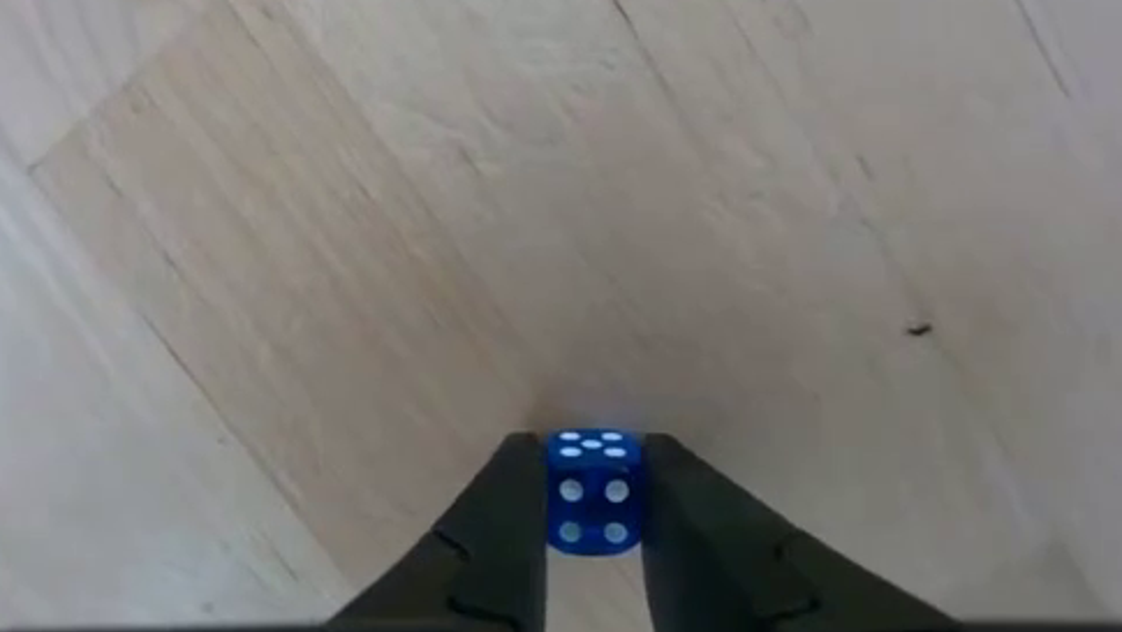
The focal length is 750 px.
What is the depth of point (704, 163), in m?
0.099
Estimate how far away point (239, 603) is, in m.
0.121
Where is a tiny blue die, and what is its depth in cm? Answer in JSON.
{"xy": [593, 491], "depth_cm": 9.8}
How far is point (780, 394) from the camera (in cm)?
10.4
